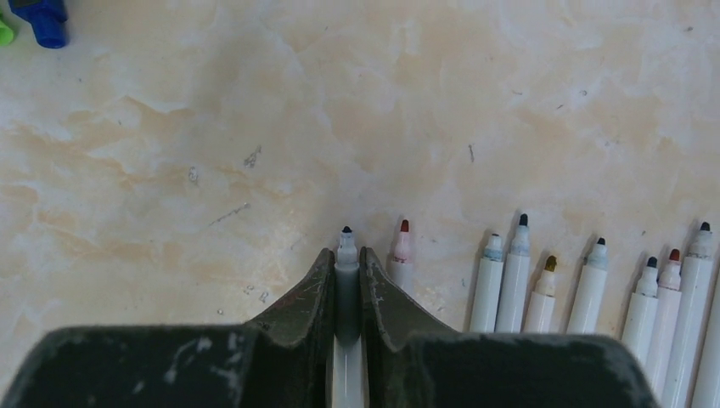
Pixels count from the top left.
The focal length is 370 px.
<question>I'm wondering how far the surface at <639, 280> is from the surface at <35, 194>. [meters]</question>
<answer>0.254 metres.</answer>
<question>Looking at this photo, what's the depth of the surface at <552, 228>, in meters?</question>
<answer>0.156 metres.</answer>
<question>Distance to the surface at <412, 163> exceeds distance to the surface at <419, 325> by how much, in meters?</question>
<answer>0.077 metres.</answer>
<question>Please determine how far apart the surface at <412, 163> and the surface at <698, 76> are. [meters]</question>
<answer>0.132 metres.</answer>
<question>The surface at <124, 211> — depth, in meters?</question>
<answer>0.149 metres.</answer>
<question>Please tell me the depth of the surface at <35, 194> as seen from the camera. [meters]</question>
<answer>0.147 metres.</answer>
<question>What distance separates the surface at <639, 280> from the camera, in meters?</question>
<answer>0.155 metres.</answer>
